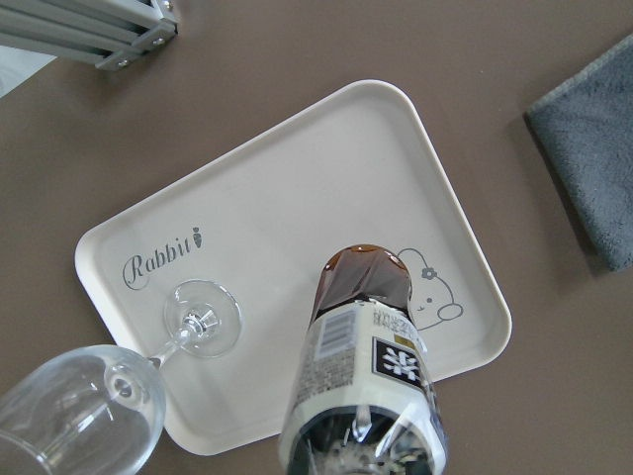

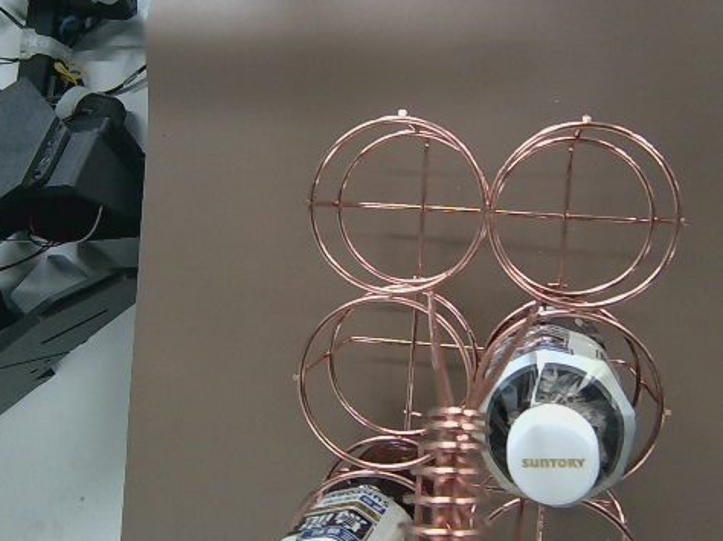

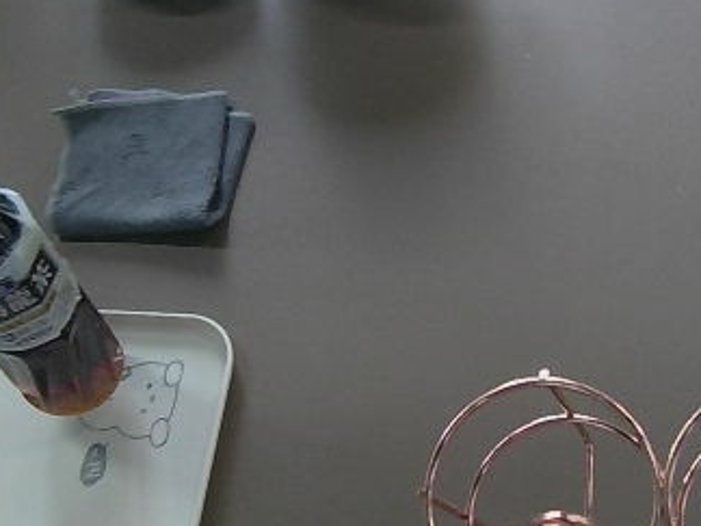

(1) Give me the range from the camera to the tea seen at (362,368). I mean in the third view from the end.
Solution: 6.4 inches
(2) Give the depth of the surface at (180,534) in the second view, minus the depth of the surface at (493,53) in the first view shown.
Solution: 8.0 inches
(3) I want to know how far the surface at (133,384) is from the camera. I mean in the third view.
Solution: 26.5 inches
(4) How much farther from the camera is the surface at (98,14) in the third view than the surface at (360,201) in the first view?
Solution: 20.3 inches
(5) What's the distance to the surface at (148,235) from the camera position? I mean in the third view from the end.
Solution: 14.9 inches
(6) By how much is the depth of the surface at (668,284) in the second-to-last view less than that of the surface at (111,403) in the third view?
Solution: 8.4 inches
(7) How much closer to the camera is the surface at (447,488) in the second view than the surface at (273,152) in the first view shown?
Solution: 2.1 inches
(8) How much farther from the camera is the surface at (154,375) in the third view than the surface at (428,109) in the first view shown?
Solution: 14.2 inches
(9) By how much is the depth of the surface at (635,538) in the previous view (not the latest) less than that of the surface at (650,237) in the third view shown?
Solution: 8.0 inches
